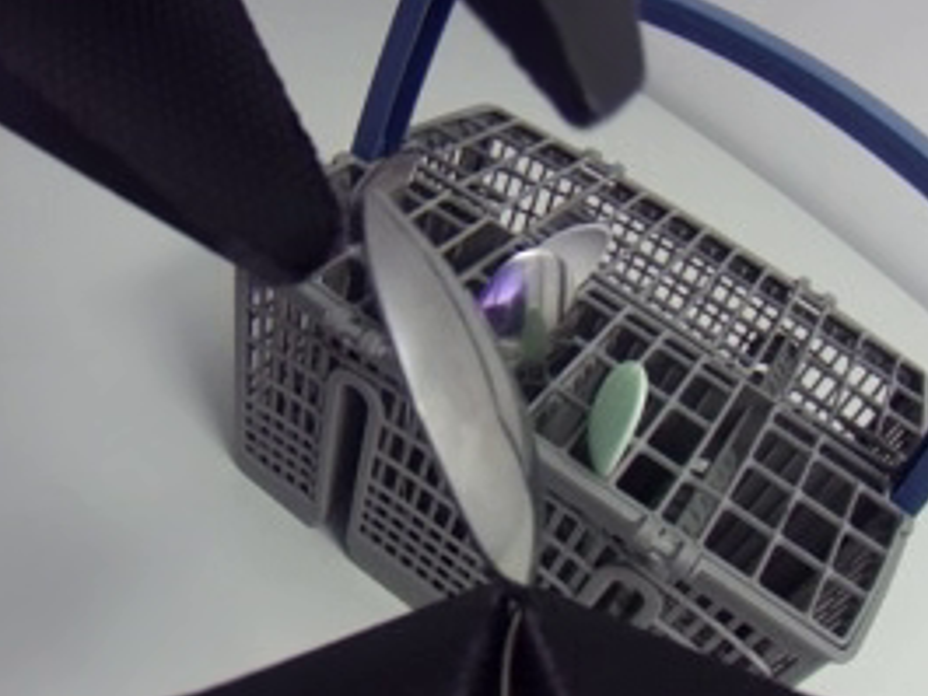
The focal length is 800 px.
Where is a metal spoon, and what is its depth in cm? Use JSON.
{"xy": [449, 358], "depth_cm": 9.7}
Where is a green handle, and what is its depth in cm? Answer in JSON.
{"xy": [607, 414], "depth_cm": 19.3}
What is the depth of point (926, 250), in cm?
56.5
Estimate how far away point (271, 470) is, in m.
0.299
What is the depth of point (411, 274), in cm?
9.7
